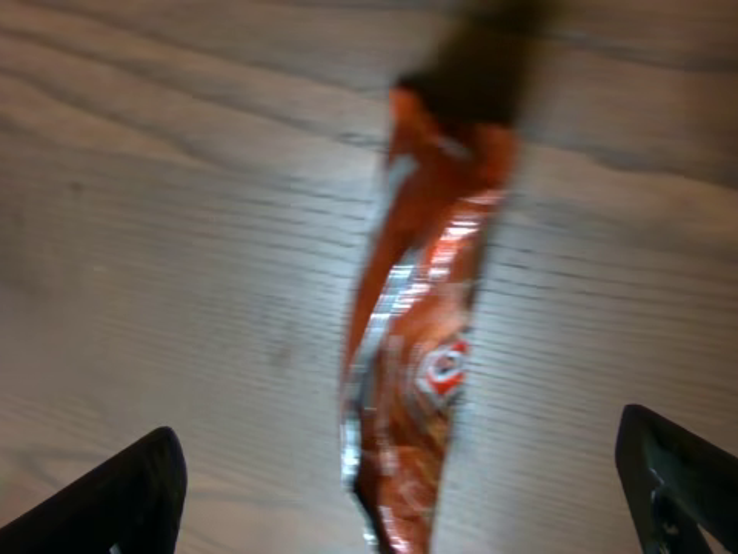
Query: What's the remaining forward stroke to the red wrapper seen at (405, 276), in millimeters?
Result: Approx. 39 mm.
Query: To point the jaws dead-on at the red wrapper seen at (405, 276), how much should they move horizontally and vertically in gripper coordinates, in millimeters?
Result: Right by 5 mm; up by 20 mm.
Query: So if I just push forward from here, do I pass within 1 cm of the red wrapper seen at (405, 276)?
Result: no
